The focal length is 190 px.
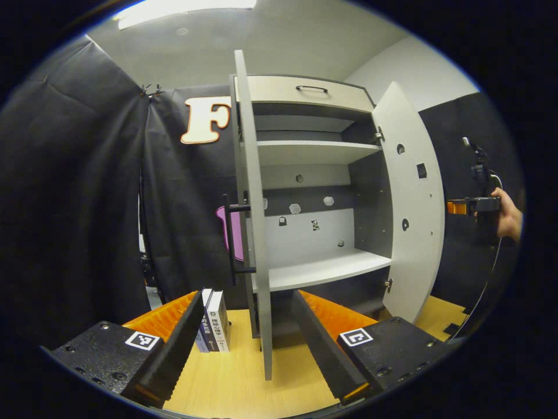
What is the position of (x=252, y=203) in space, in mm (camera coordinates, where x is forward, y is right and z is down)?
(209, -30, -8)

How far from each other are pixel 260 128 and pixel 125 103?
632 mm

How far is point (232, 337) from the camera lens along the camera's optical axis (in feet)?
1.88

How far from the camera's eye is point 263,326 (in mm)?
216

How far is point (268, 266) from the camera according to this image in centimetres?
67.5

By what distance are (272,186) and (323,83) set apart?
0.51m

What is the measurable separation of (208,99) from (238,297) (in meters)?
1.16

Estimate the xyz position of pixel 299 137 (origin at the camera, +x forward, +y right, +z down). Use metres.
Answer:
(0.774, 0.100, -0.361)

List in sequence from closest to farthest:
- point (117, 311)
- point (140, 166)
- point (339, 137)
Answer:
point (117, 311) < point (140, 166) < point (339, 137)

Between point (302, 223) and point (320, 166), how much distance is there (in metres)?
0.29

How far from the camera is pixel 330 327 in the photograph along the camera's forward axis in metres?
0.09

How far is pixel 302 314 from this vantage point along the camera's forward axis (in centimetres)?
11.3

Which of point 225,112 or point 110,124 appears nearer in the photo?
point 110,124

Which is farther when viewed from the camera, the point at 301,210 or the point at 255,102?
the point at 301,210

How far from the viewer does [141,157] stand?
64.9cm

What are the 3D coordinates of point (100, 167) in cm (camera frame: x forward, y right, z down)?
(39.5, -59.4, -17.3)

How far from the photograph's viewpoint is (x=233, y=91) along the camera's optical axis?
45.9 centimetres

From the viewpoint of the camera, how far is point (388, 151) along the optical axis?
52.8 centimetres

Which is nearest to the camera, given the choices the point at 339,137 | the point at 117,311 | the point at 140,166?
the point at 117,311

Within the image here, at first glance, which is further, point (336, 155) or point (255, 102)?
point (336, 155)

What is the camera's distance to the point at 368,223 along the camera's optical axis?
70.3cm

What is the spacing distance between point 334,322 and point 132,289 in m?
0.80

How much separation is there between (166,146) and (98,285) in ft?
2.43
